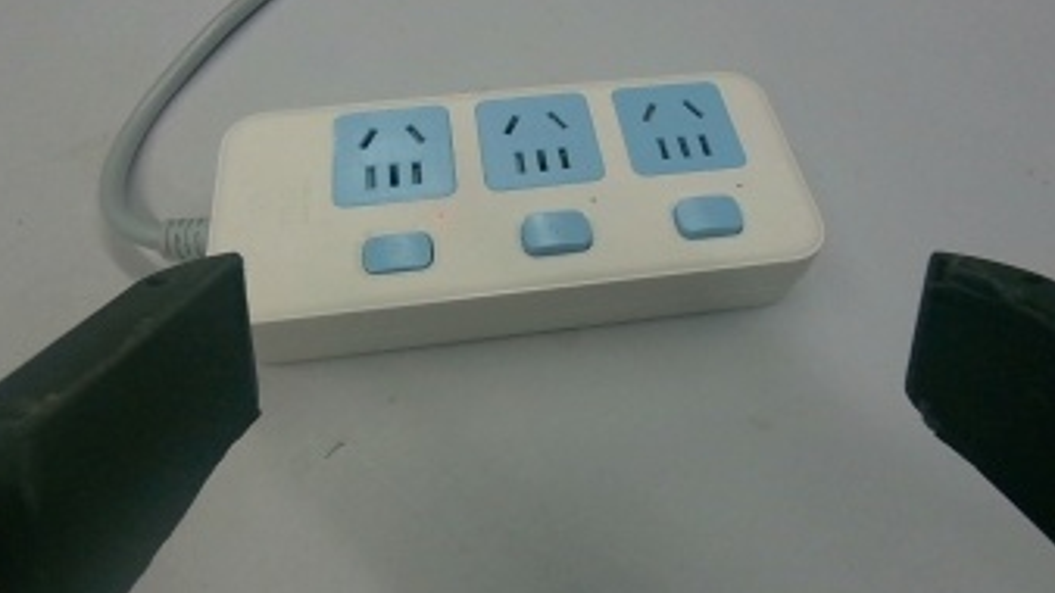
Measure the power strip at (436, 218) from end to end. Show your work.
Actual size ≈ 16.3 cm
Endpoints: (209, 244), (799, 179)
Apparent size = √((799 − 209)² + (244 − 179)²) = 594 px
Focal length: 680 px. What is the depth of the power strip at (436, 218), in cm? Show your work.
Distance = focal length × actual size / apparent size = 680 × 16.3 / 594 = 18.7 cm
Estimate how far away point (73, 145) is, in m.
0.233
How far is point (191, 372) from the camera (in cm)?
7.6
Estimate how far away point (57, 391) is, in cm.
6.0
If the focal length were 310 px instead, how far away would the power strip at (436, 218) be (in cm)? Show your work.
Distance = focal length × actual size / apparent size = 310 × 16.3 / 594 = 8.5 cm
